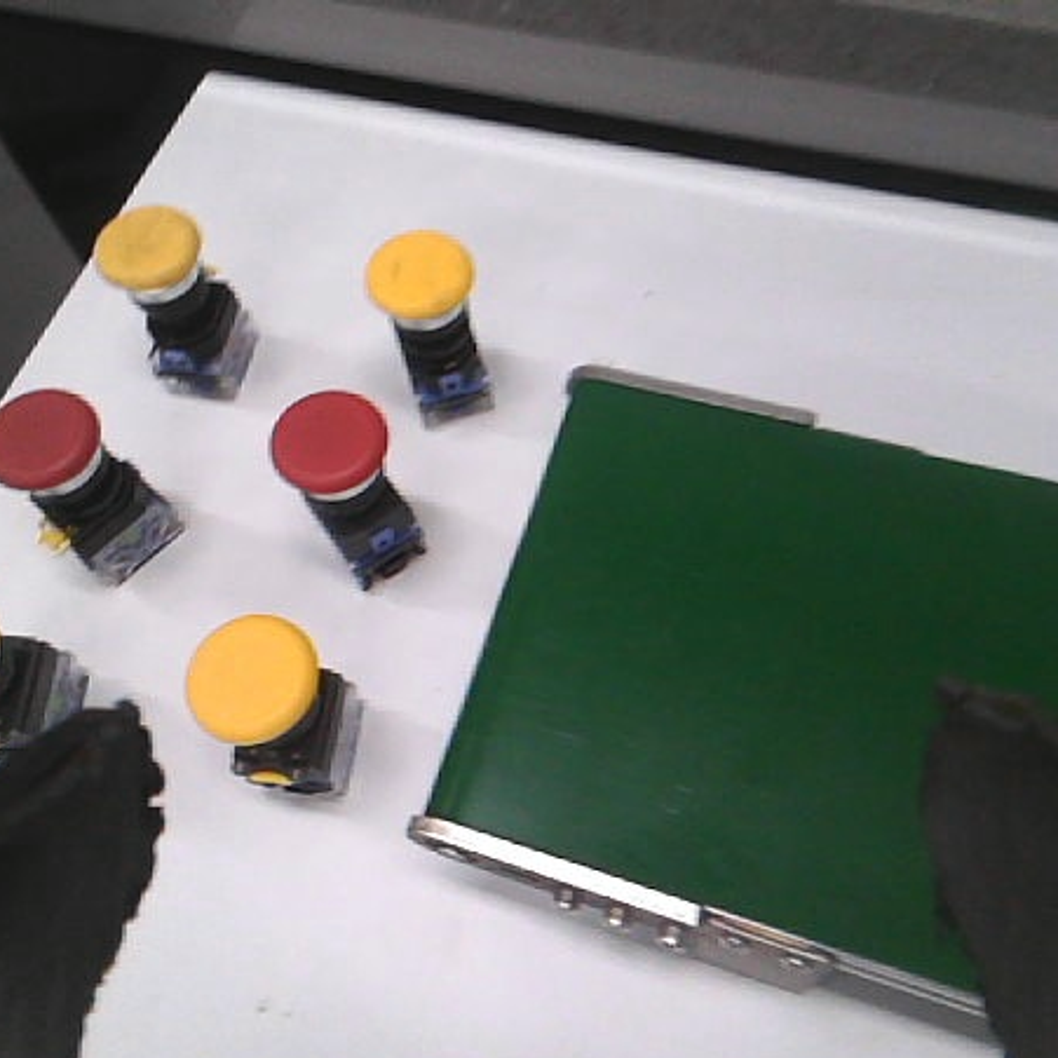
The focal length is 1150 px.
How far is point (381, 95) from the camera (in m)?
0.543
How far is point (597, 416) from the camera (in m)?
0.365
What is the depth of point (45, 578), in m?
0.429
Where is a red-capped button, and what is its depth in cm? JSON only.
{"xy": [43, 435], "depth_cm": 37.0}
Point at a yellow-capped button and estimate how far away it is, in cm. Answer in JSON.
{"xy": [423, 268], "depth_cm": 39.3}
